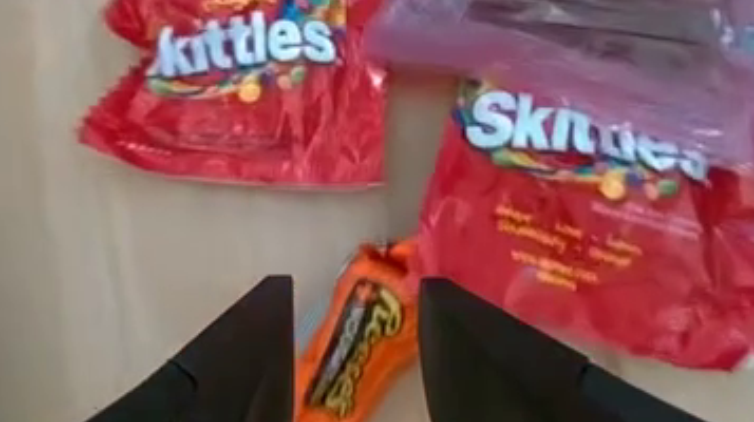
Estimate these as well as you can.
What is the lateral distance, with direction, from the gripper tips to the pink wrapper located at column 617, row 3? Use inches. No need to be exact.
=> right: 3
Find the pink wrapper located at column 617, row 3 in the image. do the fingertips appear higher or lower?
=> lower
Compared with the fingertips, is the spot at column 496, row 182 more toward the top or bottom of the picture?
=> top
